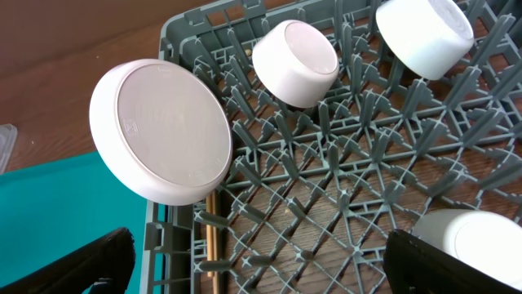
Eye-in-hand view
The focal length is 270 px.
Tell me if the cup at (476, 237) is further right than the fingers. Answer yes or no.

Yes.

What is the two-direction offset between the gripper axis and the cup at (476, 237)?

Right: 6.5 in, down: 2.9 in.

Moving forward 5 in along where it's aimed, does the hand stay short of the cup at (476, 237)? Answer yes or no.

No.

